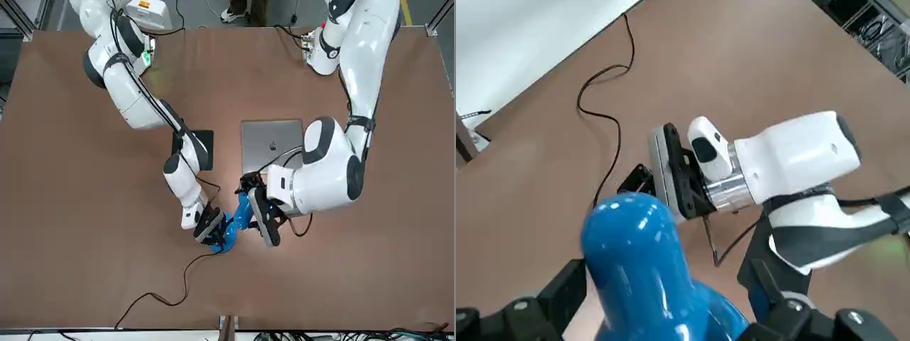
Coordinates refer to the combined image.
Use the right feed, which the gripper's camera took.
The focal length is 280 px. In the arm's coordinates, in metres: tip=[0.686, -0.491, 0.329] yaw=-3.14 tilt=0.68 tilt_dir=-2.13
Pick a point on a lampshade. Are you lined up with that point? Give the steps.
Lampshade: pixel (636, 256)
Spot straight below the gripper: (669, 263)
Gap right in the image ~ -0.026 m
Gap up in the image ~ -0.001 m
Image right, in the arm's axes = (cos(yaw), sin(yaw)) = (cos(-3.14), sin(-3.14)) = (-1.000, -0.002)
Image up, in the arm's axes = (-sin(yaw), cos(yaw)) = (0.002, -1.000)
Move = gap right * image right + gap up * image up = -0.026 * (-1.000, -0.002) + (-0.001) * (0.002, -1.000) = (0.026, 0.001) m
Goal = tip + move = (0.686, -0.491) + (0.026, 0.001) = (0.712, -0.490) m
Length of the move = sqrt(0.026**2 + 0.001**2) = 0.026 m
Lined up (within 0.02 m)? 0.026 >= 0.02, so no
